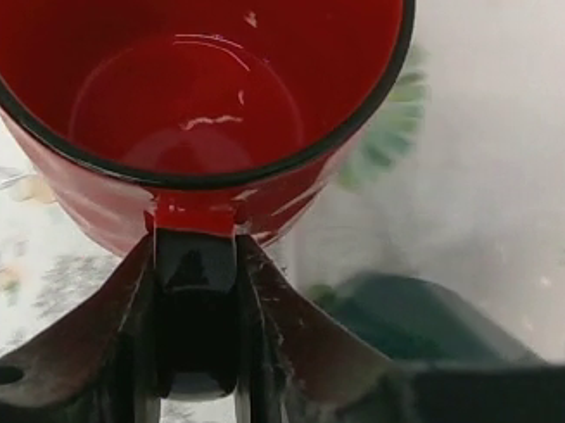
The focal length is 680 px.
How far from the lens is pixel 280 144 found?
191 millimetres

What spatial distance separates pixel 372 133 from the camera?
0.919ft

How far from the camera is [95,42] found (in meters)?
0.18

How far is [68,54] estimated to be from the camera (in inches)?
6.60

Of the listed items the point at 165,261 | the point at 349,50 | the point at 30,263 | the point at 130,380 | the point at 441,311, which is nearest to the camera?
the point at 130,380

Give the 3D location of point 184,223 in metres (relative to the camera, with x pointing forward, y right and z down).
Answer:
(0.120, -0.018, 0.002)

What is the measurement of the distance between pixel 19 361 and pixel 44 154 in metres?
0.05

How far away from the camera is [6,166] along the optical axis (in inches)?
9.92

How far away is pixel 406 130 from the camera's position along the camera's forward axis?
284mm

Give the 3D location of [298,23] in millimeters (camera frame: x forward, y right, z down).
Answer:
(176, 4, -49)

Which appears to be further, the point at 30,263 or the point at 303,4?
the point at 30,263

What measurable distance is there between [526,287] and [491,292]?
0.054 feet

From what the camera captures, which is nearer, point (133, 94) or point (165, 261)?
point (165, 261)

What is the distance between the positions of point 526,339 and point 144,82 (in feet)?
0.73

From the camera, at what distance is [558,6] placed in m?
0.29

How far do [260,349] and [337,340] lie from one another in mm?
10

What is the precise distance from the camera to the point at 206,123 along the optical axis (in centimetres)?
19.0

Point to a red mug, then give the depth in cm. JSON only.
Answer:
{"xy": [187, 4], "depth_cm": 18.2}
